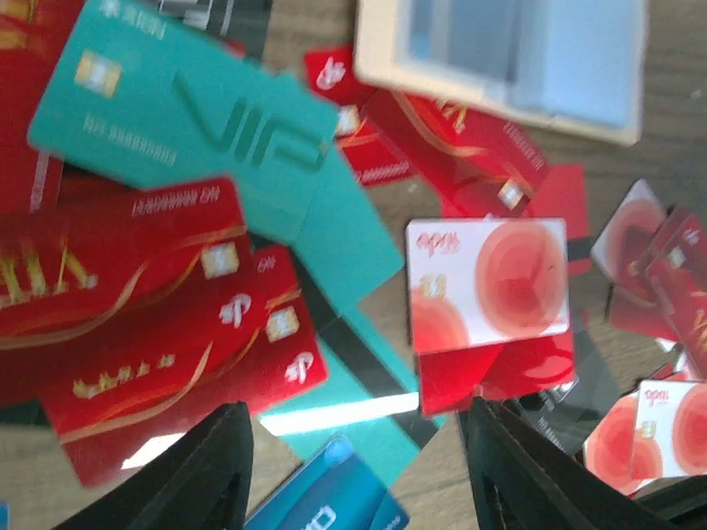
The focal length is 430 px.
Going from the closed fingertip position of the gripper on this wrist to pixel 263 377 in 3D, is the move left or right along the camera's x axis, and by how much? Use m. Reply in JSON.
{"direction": "left", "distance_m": 0.034}

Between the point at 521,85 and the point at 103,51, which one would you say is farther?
the point at 521,85

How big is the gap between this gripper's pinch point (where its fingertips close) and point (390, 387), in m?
0.082

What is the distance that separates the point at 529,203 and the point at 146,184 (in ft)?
0.525

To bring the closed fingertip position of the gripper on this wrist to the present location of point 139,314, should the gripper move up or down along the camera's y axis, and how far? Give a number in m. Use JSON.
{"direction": "up", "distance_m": 0.020}

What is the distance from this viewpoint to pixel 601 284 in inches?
8.67

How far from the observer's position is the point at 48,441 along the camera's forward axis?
0.130 m

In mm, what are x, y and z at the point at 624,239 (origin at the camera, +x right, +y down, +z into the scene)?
(141, -16, 226)

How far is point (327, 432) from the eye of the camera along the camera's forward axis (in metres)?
0.165

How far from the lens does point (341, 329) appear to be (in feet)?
0.542

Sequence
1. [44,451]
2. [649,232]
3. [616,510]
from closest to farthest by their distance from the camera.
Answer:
[616,510] < [44,451] < [649,232]

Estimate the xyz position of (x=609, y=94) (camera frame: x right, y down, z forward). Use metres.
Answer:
(0.119, -0.082, 0.202)

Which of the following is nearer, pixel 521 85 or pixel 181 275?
pixel 181 275

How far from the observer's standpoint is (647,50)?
231 mm

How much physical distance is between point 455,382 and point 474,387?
10mm

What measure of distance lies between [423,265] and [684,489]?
8.64 inches

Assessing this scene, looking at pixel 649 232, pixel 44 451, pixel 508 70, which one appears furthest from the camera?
pixel 649 232

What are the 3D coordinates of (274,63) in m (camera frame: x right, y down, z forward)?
(-0.030, -0.074, 0.154)

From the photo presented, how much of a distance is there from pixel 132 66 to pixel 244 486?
12.8 cm

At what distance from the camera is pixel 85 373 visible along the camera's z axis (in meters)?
0.133

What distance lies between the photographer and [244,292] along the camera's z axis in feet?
0.490

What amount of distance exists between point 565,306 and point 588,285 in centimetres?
2.1

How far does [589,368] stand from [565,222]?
0.075m

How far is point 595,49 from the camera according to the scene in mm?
199

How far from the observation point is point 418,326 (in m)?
0.178

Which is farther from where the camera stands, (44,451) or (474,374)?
(474,374)

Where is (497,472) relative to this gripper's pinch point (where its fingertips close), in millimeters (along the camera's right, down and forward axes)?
(24, 2, -18)
